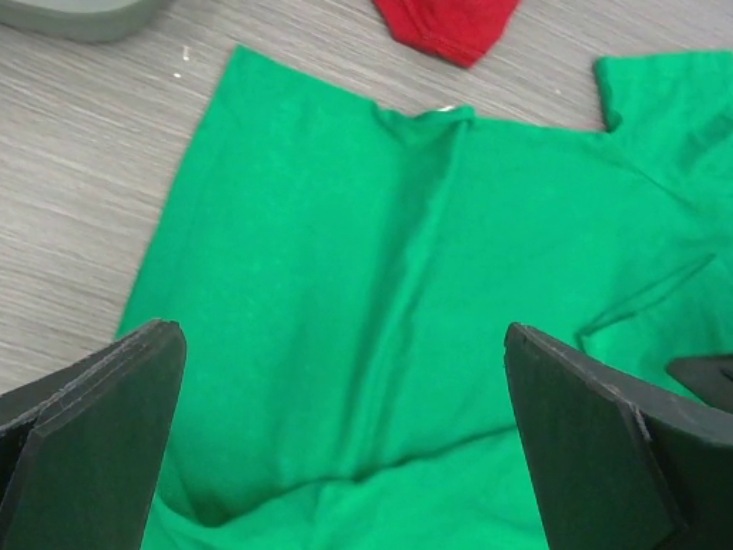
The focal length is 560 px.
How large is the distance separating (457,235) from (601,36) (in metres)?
0.24

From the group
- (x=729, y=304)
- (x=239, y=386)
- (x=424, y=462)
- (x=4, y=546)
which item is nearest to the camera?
(x=4, y=546)

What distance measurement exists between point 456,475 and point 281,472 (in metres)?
0.12

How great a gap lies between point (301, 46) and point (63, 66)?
157mm

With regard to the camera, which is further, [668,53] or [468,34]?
[668,53]

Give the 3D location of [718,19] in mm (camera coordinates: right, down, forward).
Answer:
(338, -246, 537)

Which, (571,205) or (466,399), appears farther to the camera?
(571,205)

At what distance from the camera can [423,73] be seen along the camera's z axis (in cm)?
42.6

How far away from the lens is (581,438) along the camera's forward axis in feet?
0.34

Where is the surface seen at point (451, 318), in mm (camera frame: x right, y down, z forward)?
(58, 30, 386)

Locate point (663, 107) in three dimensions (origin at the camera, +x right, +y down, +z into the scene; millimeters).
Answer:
(258, -145, 486)

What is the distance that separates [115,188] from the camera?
1.122ft

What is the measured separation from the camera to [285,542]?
32.5 centimetres

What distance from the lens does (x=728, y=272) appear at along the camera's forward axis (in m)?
0.47

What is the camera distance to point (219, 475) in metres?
0.32

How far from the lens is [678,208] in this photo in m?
0.47

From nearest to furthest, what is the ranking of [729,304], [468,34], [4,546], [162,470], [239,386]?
1. [4,546]
2. [162,470]
3. [239,386]
4. [468,34]
5. [729,304]

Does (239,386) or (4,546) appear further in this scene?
(239,386)

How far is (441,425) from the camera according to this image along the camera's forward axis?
0.37m

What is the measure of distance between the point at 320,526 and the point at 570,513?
254 mm

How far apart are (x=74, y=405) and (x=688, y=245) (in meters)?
0.49

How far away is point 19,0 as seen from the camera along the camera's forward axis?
28.6cm
